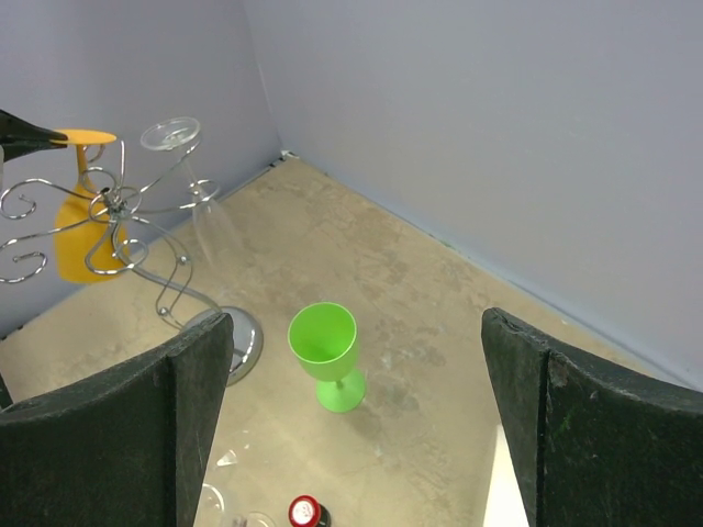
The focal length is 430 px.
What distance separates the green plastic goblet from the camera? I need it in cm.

57.2 cm

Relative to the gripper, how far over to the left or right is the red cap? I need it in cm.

6.1 cm to the left

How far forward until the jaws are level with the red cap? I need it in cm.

0.8 cm

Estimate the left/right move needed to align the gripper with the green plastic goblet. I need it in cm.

4.6 cm to the left

